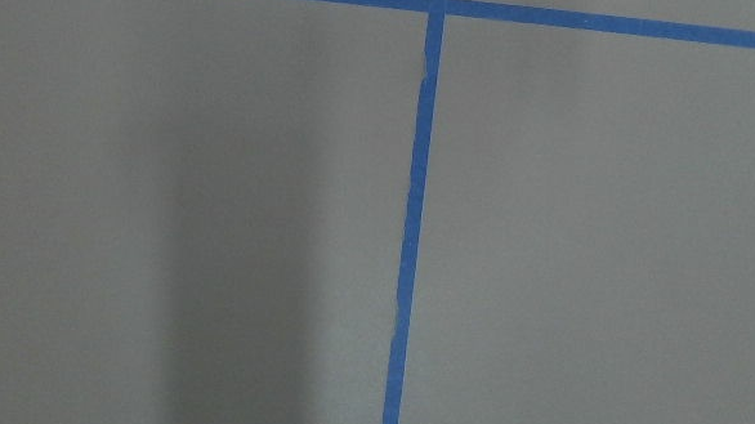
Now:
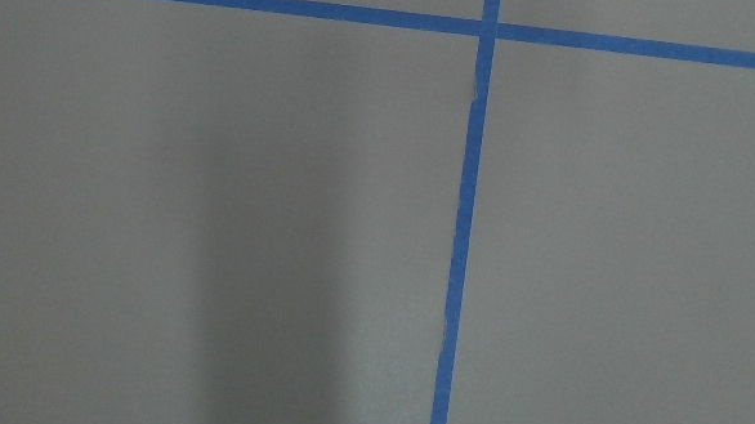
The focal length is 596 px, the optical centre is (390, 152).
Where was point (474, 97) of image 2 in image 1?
[424, 76]
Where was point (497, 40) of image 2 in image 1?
[447, 16]
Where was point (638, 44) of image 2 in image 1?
[592, 19]
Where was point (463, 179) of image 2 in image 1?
[413, 161]
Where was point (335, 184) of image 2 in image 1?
[282, 168]
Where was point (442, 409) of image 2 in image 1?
[395, 396]
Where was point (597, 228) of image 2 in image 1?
[551, 209]
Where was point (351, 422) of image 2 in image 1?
[302, 411]
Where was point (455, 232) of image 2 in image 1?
[406, 215]
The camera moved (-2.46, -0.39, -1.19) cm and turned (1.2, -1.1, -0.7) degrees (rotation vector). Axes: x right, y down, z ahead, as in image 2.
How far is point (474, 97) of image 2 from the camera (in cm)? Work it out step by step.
Same point in image 1: (424, 76)
Lens distortion: small
Without the rotation = (424, 76) rotated by (-1.2, 1.1, 0.7) degrees = (436, 89)
Shift in x = 436 - 474 = -38 px
Pixels from centre = 436 - 390 = 46 px
Depth = (focal length * move right - pixels from centre * move ahead) / shift = (596 * (-2.46) - 46 * (-1.19)) / (-38) = (-1466.16 - (-54.74)) / (-38) = -1411.42 / (-38) = 37.1 cm
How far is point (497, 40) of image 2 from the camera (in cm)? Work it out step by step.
Same point in image 1: (447, 16)
Lens distortion: small
Without the rotation = (447, 16) rotated by (-1.2, 1.1, 0.7) degrees = (460, 30)
Shift in x = 460 - 497 = -37 px
Pixels from centre = 460 - 390 = 70 px
Depth = (focal length * move right - pixels from centre * move ahead) / shift = (596 * (-2.46) - 70 * (-1.19)) / (-37) = (-1466.16 - (-83.3)) / (-37) = -1382.86 / (-37) = 37.4 cm
